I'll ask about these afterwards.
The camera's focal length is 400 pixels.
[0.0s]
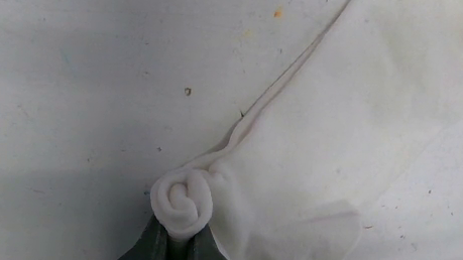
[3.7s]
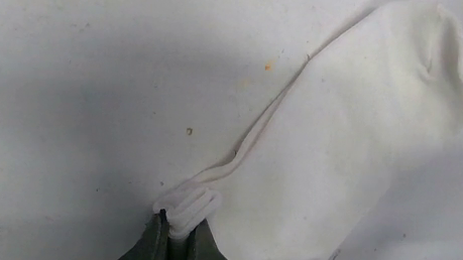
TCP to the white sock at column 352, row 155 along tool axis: 5.5 cm
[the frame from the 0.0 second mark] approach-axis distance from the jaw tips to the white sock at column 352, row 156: 4.8 cm
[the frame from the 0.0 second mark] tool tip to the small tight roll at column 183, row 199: 1.2 cm
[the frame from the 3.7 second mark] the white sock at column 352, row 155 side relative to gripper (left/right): right
